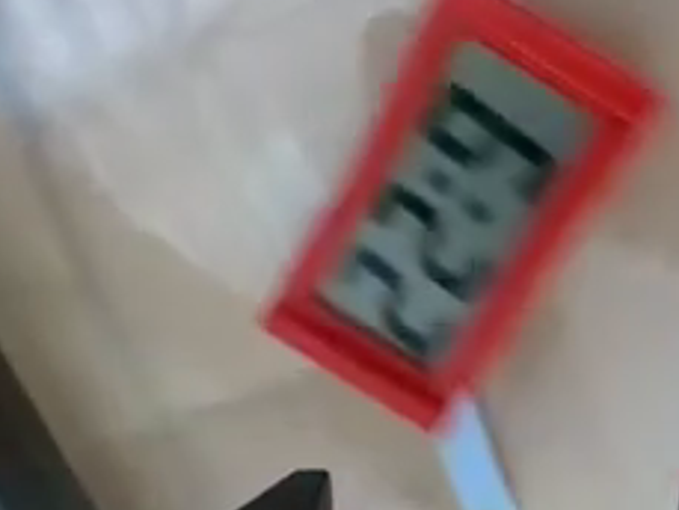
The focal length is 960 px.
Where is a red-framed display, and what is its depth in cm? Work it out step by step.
Position in the image: (464, 203)
Opposite edges: (390, 407), (582, 42)
Span in the image = sqrt((582 - 390)^2 + (407 - 42)^2) = 412 px
True span: about 6.1 cm
Depth = focal length * true span / span in the image = 960 * 6.1 / 412 = 14.2 cm
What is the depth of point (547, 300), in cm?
16.0
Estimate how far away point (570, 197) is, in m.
0.137
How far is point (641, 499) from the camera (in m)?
0.172
